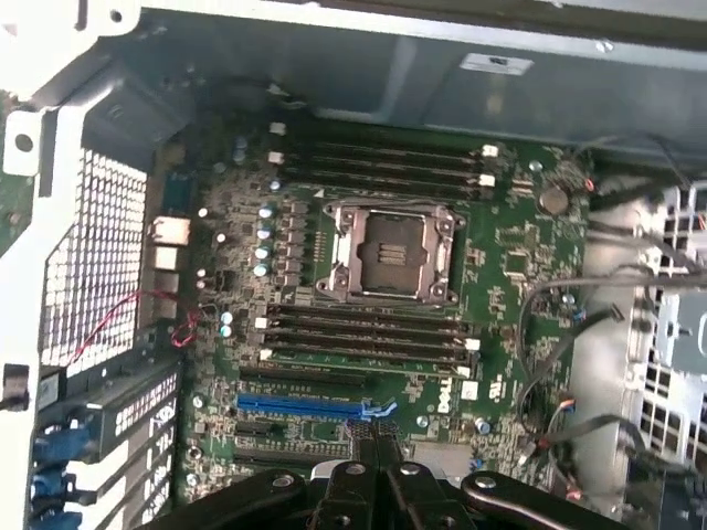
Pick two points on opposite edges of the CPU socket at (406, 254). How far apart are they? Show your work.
True span ≈ 8.5 cm
Edge pixels: (333, 249), (451, 257)
Span in the image = sqrt((451 - 333)^2 + (257 - 249)^2) = 118 px
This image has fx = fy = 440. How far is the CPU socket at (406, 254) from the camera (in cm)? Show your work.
Distance from the camera = focal length * true span / span in the image = 440 * 8.5 / 118 = 31.7 cm
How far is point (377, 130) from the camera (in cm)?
31.5
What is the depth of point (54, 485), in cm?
19.9
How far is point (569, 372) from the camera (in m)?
0.323
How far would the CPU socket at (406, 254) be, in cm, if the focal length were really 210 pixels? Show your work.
Distance from the camera = focal length * true span / span in the image = 210 * 8.5 / 118 = 15.1 cm
